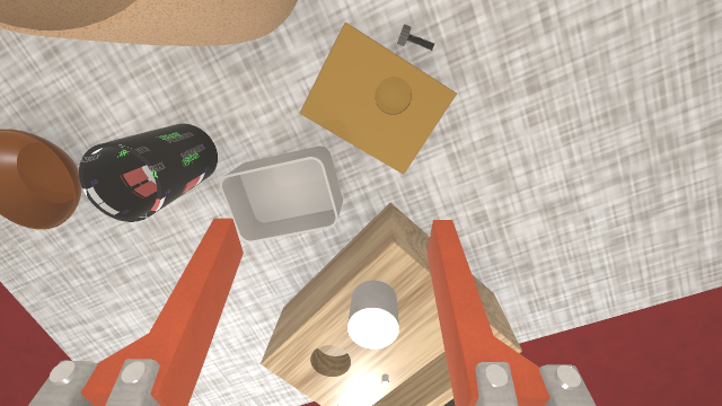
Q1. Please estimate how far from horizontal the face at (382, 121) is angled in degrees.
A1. 0

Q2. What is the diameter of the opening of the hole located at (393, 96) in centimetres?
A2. 2.9

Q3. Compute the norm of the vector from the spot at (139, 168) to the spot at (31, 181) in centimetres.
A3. 13.5

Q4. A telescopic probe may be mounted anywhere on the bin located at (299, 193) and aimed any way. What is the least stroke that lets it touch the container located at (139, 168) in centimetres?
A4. 1.9

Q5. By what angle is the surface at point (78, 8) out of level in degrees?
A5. 89

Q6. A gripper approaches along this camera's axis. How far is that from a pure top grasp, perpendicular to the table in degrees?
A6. 21

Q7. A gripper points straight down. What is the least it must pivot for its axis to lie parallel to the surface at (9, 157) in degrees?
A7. 40

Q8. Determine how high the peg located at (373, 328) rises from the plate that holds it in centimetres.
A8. 3.2

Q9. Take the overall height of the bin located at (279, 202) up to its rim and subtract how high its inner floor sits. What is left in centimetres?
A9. 3.8

